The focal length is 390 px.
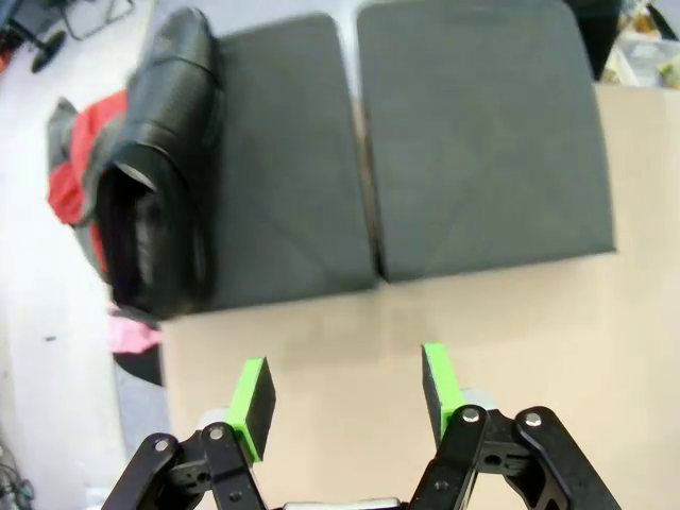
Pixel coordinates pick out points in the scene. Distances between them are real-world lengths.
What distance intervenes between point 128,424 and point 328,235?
147.2cm

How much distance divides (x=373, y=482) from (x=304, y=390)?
118mm

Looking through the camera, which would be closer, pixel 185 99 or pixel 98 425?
pixel 185 99

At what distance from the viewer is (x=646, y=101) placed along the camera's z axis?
0.356 metres

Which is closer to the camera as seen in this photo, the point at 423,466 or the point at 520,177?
the point at 520,177

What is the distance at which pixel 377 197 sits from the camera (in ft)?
1.000

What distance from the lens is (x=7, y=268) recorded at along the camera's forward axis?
5.039 ft

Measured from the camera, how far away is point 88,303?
1.407 metres

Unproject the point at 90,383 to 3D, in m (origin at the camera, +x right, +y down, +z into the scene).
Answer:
(-1.075, 0.523, 1.348)

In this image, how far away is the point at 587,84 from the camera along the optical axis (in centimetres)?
27.2

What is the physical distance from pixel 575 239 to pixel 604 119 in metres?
0.199

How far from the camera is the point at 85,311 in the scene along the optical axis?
4.604 ft

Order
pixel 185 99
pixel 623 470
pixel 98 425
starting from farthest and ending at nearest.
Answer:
pixel 98 425 > pixel 623 470 > pixel 185 99

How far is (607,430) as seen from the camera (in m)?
0.313

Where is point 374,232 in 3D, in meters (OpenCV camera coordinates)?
(0.026, -0.023, 0.316)

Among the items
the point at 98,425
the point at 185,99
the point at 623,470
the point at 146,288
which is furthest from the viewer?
the point at 98,425

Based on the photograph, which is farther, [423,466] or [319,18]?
[423,466]

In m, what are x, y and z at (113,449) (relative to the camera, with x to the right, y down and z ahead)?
(-0.965, 0.797, 1.286)

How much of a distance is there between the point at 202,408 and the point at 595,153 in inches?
18.00

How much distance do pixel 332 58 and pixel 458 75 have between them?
4.20 inches

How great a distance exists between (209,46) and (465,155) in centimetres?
23.1

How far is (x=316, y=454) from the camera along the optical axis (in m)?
0.351

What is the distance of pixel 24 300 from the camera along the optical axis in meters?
1.483
